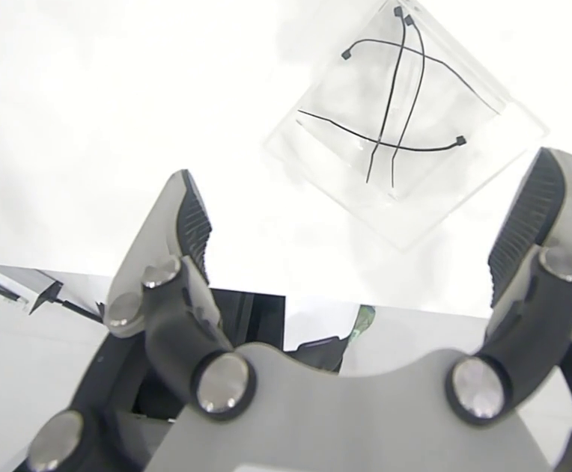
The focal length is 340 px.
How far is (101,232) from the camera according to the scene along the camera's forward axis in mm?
277

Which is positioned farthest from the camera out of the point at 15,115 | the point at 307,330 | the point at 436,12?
the point at 307,330

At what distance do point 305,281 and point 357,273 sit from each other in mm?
39

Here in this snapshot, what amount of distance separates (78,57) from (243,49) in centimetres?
9.8

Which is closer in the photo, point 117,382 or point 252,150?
point 117,382

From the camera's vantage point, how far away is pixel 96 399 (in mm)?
88

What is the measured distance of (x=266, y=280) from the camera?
269mm

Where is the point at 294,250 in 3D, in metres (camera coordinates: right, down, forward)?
(0.008, 0.008, 0.247)

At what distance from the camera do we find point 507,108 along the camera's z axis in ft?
0.498

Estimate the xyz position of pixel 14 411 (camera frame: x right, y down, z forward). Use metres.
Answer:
(-1.216, 0.752, 2.114)

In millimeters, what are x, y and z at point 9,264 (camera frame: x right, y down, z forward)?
(-205, 13, 319)

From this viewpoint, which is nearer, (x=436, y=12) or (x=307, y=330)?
(x=436, y=12)

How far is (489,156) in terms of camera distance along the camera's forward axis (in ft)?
0.561

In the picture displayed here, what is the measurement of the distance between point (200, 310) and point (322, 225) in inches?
5.80

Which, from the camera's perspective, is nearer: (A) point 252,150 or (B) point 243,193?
(A) point 252,150

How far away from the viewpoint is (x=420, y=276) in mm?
235

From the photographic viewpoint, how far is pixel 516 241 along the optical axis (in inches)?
3.35

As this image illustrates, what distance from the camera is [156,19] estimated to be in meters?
0.173

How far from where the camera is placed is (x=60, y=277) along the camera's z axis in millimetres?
1471

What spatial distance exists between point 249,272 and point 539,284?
21.6 cm

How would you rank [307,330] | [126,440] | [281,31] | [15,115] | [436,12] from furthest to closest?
[307,330]
[15,115]
[281,31]
[436,12]
[126,440]

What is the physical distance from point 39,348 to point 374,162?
193.4cm

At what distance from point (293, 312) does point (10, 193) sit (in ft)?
1.822
